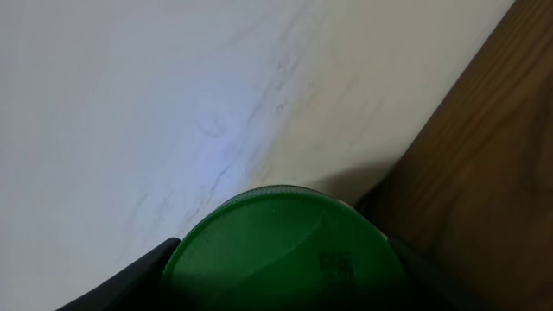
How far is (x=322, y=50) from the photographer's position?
0.21 metres

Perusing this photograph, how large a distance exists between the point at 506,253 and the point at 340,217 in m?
0.16

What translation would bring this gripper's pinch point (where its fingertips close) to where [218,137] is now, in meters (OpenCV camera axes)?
(-0.044, -0.047, 0.114)

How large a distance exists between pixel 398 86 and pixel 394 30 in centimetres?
4.6

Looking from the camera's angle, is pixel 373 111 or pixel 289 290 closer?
pixel 289 290

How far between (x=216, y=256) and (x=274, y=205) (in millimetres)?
21

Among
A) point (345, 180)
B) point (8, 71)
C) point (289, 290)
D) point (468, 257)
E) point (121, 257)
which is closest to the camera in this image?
point (289, 290)

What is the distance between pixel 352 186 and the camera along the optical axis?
265 millimetres

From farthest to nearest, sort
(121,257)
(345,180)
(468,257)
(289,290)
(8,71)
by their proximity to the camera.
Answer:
1. (345,180)
2. (121,257)
3. (468,257)
4. (8,71)
5. (289,290)

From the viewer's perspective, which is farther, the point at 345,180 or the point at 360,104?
the point at 345,180

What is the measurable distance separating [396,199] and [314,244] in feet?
0.67

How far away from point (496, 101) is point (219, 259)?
24.7 centimetres

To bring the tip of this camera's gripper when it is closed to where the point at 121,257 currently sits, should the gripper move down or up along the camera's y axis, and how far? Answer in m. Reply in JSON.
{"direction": "down", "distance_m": 0.048}

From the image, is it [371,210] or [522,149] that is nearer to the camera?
[522,149]

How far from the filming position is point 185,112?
196 mm

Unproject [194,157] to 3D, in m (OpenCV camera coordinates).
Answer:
(-0.063, 0.001, 0.210)

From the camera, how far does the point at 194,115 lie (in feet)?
0.65

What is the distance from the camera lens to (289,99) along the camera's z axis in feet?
0.70

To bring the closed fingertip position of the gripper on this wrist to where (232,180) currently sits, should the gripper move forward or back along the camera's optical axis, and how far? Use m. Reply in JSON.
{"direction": "forward", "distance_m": 0.130}

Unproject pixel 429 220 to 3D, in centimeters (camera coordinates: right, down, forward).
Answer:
(11.9, 5.1, 22.0)

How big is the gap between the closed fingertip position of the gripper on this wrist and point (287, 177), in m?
0.14

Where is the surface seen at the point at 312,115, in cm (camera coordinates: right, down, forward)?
(2.7, -3.2, 22.5)

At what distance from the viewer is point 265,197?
7.7 centimetres

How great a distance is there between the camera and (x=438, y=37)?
0.766 ft

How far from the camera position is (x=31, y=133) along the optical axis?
0.573 ft

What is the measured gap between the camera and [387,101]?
242 millimetres

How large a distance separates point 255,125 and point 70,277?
7.32 inches
